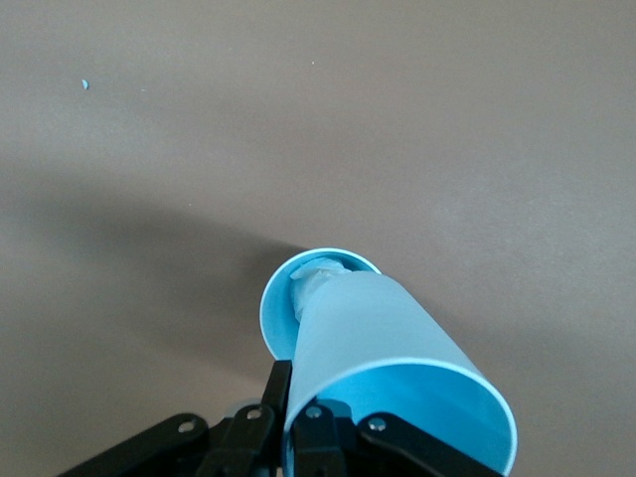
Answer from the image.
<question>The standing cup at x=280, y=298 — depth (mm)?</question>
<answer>260 mm</answer>
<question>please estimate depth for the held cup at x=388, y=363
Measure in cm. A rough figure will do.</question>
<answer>11 cm</answer>
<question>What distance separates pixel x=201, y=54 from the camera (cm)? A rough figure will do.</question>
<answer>30 cm</answer>
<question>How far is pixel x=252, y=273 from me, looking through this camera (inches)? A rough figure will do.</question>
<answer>12 in</answer>
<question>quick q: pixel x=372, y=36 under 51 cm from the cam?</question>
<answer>Yes</answer>
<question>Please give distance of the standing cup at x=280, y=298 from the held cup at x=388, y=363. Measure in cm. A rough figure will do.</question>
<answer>16 cm</answer>
